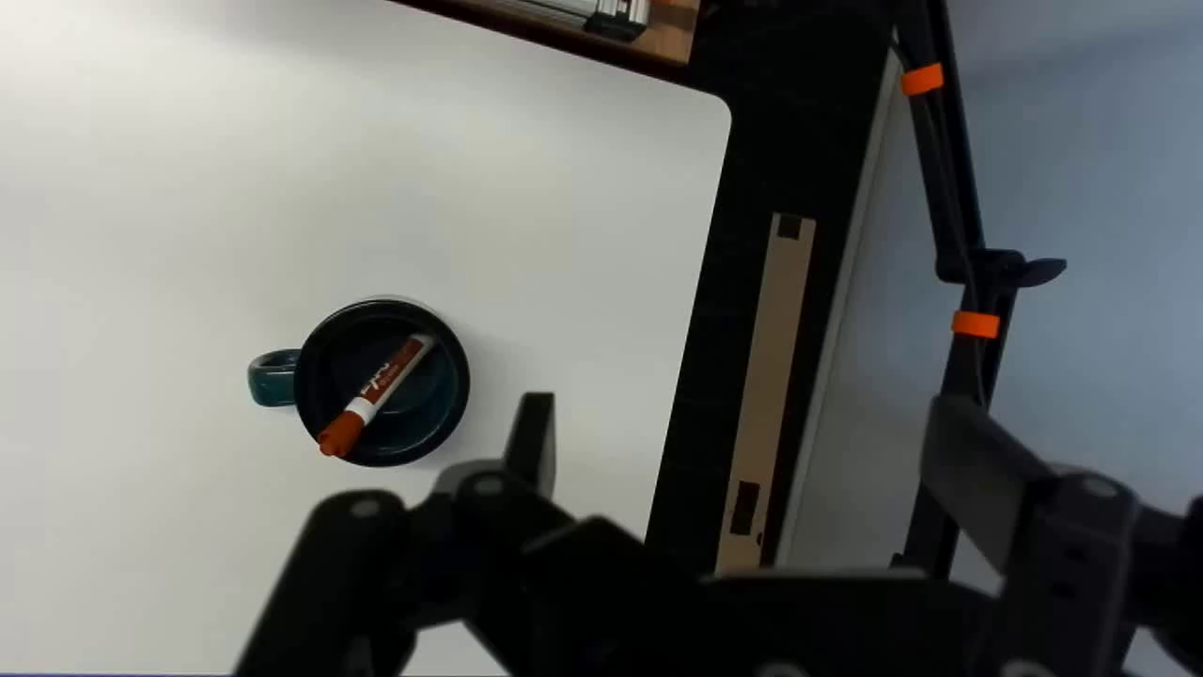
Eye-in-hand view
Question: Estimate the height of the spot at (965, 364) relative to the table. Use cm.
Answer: About 18.0 cm.

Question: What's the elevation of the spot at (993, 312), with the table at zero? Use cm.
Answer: About 18.5 cm.

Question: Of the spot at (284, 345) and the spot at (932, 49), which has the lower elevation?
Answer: The spot at (284, 345).

